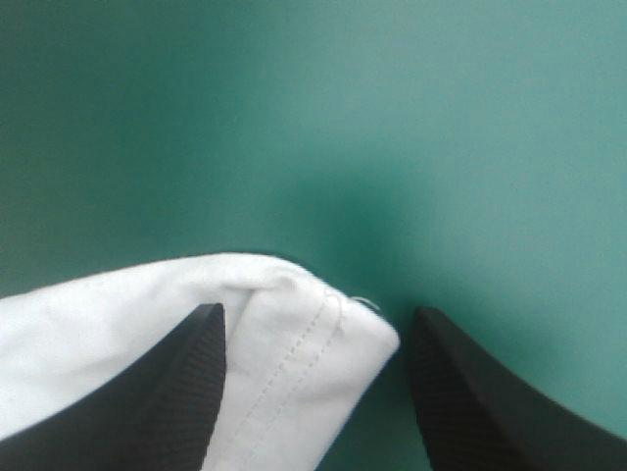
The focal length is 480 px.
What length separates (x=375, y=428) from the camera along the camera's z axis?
0.433 feet

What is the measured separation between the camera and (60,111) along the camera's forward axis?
0.14 meters

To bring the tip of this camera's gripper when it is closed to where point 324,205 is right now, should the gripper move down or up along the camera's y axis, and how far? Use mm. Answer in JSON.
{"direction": "up", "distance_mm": 34}

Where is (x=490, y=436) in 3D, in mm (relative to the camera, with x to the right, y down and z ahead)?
(27, 33, 73)

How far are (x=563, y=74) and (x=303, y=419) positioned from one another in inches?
4.35

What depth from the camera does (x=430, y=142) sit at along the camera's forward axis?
0.13m

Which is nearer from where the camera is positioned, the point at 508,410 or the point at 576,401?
the point at 508,410

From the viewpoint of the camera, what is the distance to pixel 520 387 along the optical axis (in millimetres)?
84

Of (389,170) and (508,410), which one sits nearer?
(508,410)

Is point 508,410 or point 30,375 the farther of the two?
point 30,375

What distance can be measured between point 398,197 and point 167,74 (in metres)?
0.07

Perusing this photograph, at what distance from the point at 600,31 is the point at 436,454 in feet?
0.36

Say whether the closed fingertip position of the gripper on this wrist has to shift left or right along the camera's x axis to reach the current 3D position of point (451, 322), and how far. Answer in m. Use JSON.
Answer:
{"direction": "right", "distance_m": 0.030}

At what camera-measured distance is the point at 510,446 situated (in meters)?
0.07

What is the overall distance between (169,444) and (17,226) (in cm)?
8.8

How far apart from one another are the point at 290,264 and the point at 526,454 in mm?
76

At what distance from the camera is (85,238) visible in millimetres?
136

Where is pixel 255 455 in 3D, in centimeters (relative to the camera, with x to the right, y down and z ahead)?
(-1.5, 6.3, 12.6)

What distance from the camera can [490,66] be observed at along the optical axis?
0.13m

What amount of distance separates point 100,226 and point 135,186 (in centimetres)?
1.5

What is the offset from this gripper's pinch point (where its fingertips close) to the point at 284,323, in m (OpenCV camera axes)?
(-0.009, -0.004, 0.002)

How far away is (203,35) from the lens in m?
0.13

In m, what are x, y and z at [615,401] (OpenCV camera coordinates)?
(0.077, 0.048, 0.124)

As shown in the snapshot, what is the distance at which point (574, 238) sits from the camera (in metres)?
0.12

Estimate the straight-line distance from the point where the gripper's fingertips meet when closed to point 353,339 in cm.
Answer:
0.9
